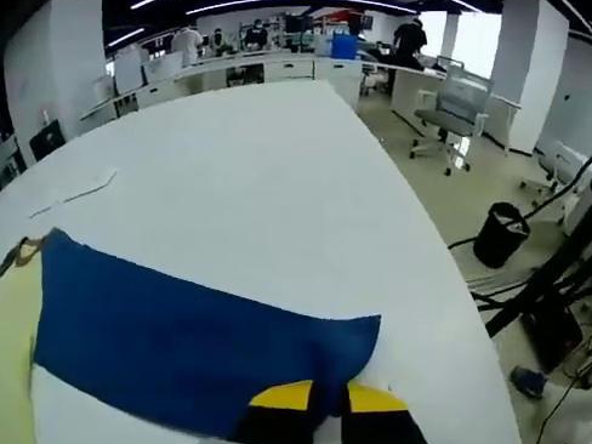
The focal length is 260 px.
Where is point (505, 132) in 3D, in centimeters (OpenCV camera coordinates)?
(266.8, -133.8, 241.4)

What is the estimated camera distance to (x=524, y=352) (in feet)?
2.43

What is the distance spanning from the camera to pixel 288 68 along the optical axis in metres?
1.87

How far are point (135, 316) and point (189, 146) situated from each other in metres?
0.34

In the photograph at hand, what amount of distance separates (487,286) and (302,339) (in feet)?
4.50

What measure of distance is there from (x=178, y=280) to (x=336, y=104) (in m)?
0.54

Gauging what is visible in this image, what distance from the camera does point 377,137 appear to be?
2379 mm

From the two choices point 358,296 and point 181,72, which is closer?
point 358,296

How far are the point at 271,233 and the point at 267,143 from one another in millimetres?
210

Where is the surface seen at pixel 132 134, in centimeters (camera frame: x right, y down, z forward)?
(-43.9, -25.3, 56.2)

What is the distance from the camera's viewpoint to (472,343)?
14.5 cm

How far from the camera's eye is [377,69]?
13.413 ft

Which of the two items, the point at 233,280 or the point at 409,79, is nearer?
the point at 233,280

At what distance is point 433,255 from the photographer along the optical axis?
213 millimetres

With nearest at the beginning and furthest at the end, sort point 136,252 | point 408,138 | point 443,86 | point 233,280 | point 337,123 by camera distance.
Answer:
point 233,280 < point 136,252 < point 337,123 < point 443,86 < point 408,138

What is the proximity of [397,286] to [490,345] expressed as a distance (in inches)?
3.76

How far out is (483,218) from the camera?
1.46m

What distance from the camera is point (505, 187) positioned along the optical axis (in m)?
1.82

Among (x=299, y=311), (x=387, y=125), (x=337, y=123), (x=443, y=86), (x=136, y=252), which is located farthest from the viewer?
(x=387, y=125)

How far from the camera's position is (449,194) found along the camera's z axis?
1.66 m

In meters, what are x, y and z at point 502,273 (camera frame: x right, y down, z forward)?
(1.189, 0.252, 1.108)

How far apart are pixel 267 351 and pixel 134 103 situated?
4203mm

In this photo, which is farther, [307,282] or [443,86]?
[443,86]
